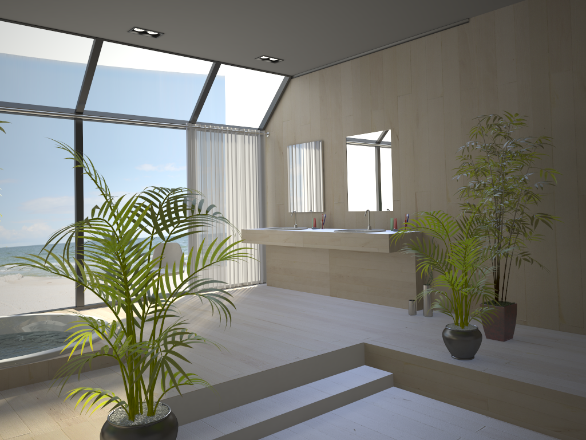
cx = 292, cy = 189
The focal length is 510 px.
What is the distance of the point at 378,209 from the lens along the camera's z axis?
5.52 m

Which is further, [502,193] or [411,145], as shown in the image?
[411,145]

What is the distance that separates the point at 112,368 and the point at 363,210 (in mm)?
3192

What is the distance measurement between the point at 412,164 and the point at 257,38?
2026 mm

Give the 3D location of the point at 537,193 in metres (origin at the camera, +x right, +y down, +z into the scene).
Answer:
(2.03, 0.03, 4.22)

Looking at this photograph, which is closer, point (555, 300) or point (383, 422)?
point (383, 422)

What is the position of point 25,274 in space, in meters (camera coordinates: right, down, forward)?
(-7.54, 2.38, 14.28)

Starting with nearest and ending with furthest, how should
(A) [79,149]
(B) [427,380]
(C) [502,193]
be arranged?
1. (B) [427,380]
2. (C) [502,193]
3. (A) [79,149]

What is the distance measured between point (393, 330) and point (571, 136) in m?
2.12

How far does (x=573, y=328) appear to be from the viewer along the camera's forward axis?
4000 mm

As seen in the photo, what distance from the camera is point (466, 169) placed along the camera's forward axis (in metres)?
3.97

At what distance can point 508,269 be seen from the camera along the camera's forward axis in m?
4.40

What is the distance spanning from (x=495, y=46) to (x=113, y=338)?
3983 mm

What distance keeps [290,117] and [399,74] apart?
178 centimetres

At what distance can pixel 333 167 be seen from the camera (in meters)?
6.03

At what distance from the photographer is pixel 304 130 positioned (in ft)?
21.1

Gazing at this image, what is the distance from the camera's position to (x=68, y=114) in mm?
5283

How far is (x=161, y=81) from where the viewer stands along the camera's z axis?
16.4m

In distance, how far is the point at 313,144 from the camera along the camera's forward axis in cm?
627

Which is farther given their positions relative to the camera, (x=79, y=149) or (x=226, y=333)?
(x=79, y=149)

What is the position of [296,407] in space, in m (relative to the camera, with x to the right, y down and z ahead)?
(0.02, 1.32, 3.08)

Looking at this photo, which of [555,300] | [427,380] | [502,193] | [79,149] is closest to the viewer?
[427,380]

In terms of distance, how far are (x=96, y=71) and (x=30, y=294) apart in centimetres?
685
